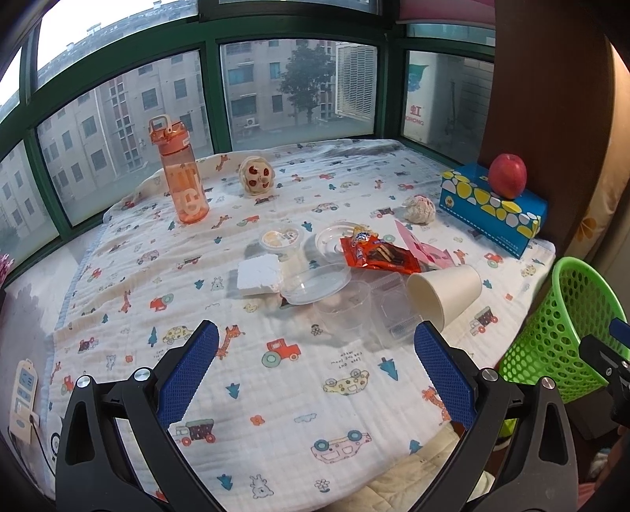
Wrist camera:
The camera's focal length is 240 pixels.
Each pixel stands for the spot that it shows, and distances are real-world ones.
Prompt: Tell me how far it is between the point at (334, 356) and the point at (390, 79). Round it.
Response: Best guess: 0.92 meters.

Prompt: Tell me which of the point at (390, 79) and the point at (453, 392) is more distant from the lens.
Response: The farther one is the point at (390, 79).

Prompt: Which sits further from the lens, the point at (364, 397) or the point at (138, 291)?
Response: The point at (138, 291).

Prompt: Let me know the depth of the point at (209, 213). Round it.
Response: Depth: 0.50 meters.

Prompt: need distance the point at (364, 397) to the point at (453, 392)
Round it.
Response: Somewhere around 0.18 meters.

